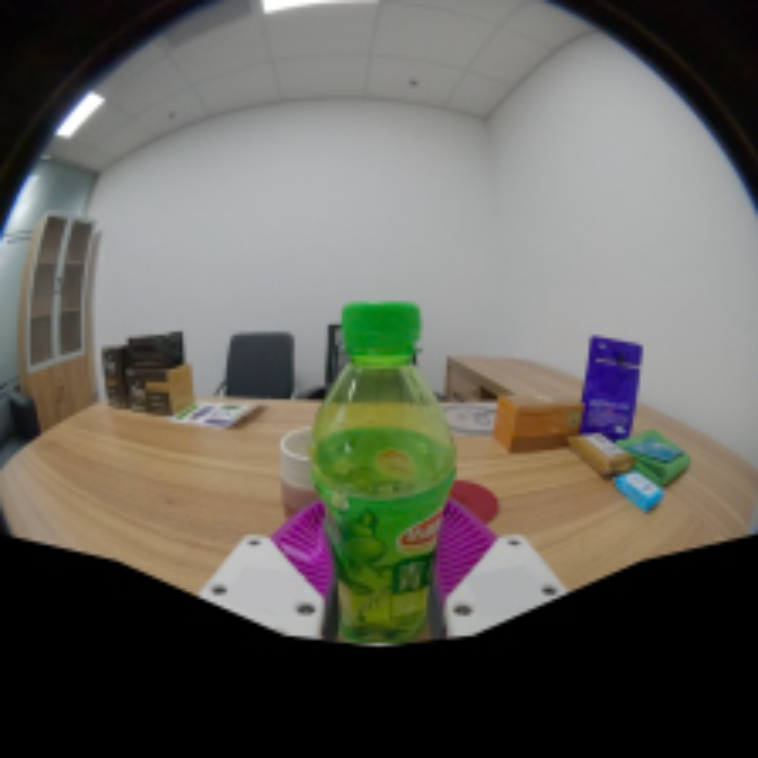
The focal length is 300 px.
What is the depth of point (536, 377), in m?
1.02
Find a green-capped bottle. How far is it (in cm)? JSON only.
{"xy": [384, 458], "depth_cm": 8.5}
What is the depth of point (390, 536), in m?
0.09
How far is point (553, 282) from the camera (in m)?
1.19
